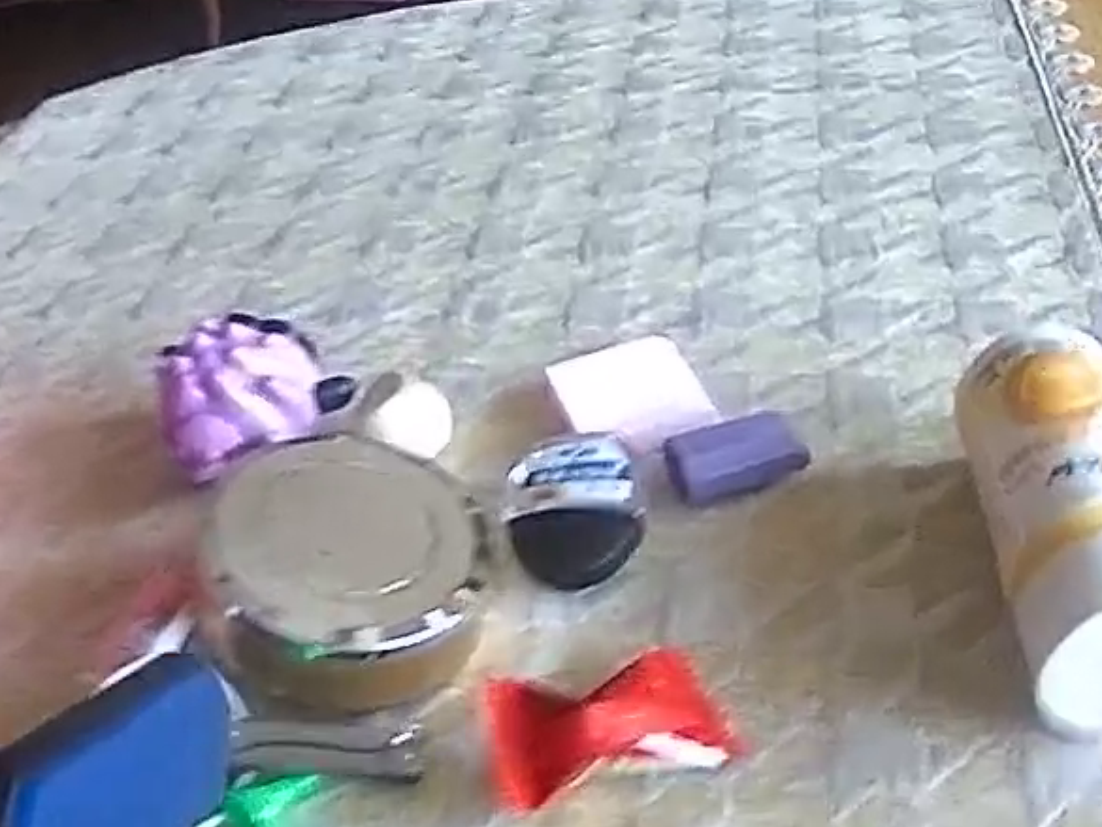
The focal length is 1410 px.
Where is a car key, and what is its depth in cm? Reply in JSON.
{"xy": [577, 509], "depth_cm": 36.8}
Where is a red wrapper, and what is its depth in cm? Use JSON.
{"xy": [603, 724], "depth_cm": 29.9}
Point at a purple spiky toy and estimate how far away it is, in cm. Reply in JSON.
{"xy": [236, 387], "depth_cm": 39.1}
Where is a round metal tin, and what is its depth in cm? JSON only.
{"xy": [338, 564], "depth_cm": 33.2}
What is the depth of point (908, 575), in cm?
35.5
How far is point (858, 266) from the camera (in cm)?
47.9
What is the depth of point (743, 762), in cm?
31.1
